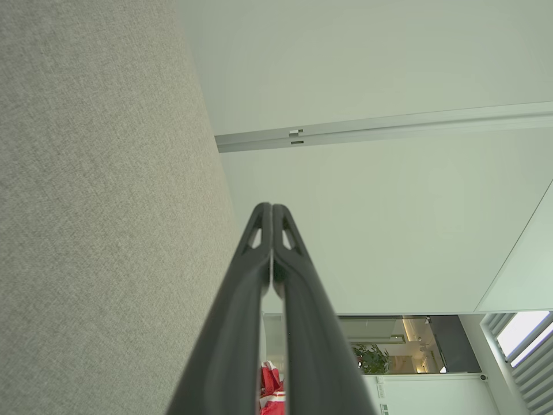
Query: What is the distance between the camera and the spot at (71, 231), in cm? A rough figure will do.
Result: 16 cm.
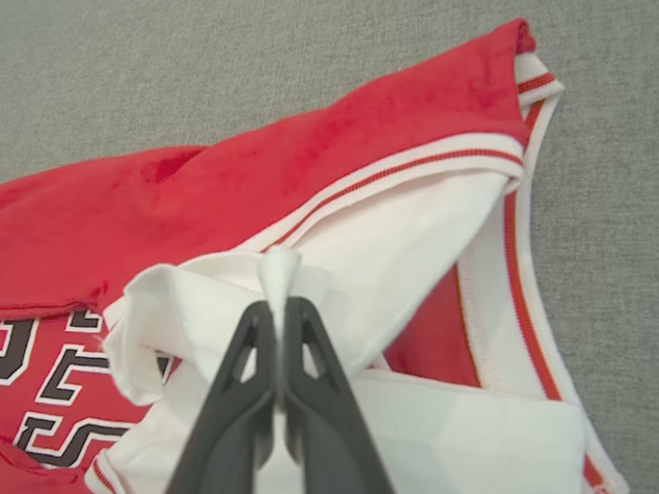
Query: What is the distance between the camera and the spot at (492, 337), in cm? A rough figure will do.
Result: 16 cm.
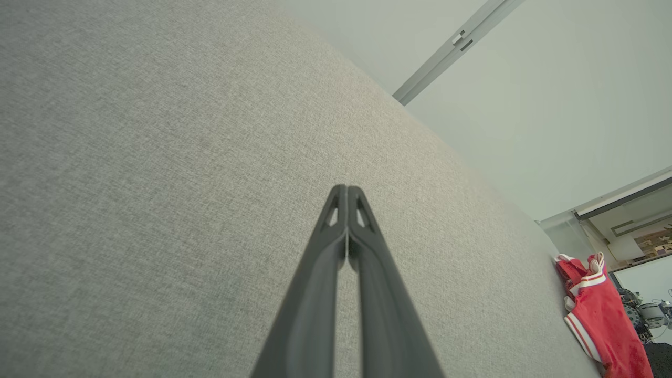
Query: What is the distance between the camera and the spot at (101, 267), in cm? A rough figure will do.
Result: 12 cm.
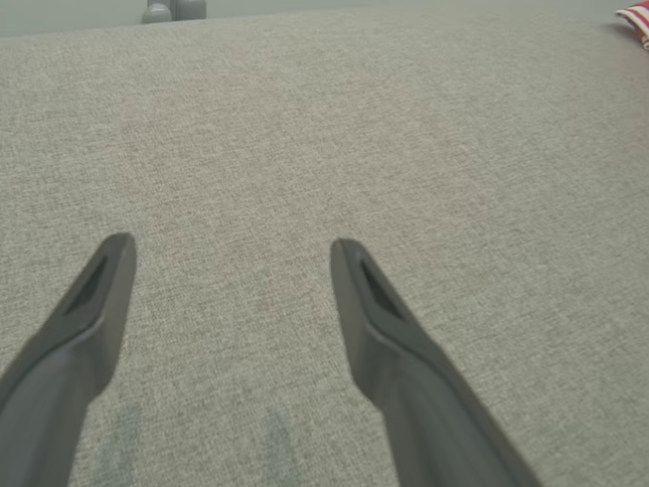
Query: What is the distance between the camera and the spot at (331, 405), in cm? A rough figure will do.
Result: 16 cm.
